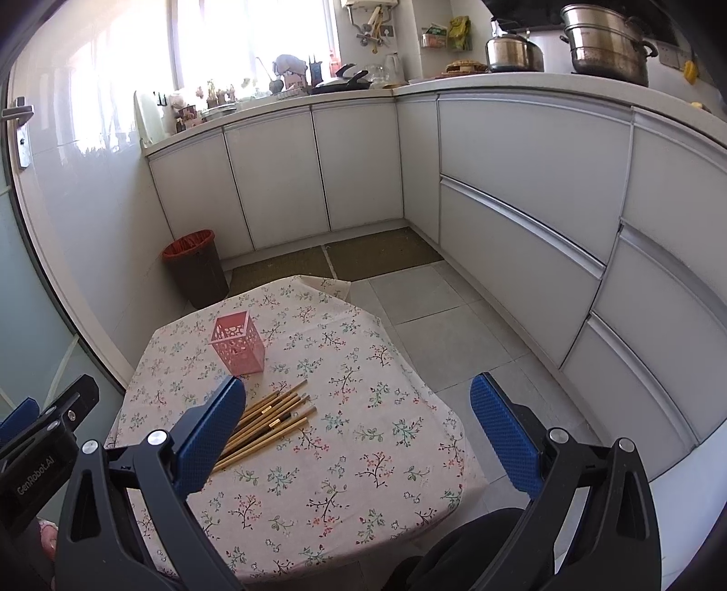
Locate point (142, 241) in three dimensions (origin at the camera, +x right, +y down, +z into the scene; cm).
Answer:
(-87.1, -23.9, 86.6)

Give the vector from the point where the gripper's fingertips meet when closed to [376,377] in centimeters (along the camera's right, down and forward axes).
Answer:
(3.0, 9.6, 34.1)

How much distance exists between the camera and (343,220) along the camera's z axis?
4.551 feet

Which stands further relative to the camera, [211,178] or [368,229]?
[368,229]

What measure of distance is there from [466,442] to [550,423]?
1.384 feet

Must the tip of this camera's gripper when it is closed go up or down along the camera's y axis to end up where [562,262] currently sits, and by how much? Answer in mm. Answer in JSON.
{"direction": "up", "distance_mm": 126}

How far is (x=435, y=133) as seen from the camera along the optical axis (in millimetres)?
889

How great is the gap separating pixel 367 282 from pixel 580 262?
2.720 ft

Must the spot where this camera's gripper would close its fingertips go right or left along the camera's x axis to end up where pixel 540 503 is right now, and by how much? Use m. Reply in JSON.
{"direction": "right", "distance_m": 0.041}

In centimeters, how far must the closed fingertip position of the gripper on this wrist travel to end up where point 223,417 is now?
6.6

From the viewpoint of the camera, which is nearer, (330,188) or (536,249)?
(536,249)

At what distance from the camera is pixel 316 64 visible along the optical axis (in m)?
1.250

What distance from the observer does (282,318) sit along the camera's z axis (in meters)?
0.626

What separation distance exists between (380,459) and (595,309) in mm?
532

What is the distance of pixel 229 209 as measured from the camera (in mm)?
1180

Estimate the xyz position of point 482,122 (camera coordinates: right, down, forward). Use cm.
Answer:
(35.4, -50.7, 62.6)

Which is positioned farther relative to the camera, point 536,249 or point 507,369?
point 507,369

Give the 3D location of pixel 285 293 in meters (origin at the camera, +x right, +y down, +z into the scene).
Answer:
(-0.183, -0.016, 0.684)

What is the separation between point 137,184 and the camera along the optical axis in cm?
82.8

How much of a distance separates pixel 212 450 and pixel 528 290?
31.36 inches

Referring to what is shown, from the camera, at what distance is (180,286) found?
3.537 feet

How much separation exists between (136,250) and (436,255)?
1.297 meters

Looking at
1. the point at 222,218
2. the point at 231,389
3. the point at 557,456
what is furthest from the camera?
the point at 222,218

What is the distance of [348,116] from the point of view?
107.3cm

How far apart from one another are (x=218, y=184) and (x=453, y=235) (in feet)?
3.447

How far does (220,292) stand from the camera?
1170 mm

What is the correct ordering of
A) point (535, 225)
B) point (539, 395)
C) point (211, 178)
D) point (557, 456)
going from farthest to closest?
point (211, 178), point (539, 395), point (535, 225), point (557, 456)
